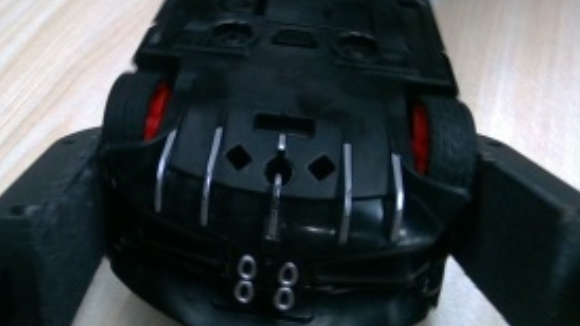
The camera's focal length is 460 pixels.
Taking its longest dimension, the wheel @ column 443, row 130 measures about 1.5 cm.
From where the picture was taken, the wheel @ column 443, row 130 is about 7.4 cm away.
